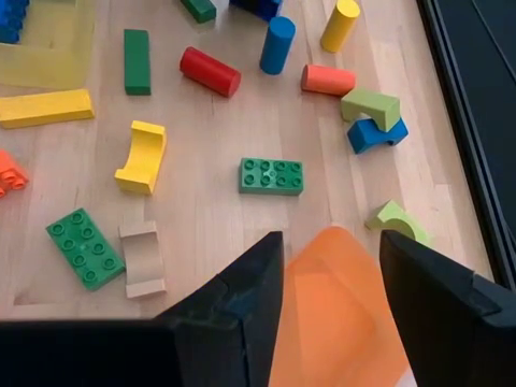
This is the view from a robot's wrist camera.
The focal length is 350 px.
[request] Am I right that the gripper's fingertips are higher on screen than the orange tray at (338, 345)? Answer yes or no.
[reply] Yes.
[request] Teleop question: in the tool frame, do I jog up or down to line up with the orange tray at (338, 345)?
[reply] Down.
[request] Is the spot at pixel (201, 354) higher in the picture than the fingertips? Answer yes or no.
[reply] No.
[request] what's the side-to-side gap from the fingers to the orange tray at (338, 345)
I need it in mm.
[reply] Right by 29 millimeters.
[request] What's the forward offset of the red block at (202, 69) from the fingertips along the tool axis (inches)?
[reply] 11.8 inches.
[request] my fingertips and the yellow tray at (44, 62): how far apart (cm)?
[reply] 38.8 centimeters.
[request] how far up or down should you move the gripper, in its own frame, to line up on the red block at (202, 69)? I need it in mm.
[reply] Up by 48 millimeters.
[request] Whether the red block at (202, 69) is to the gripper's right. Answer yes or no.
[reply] No.
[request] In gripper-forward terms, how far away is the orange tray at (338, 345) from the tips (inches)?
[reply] 6.6 inches.
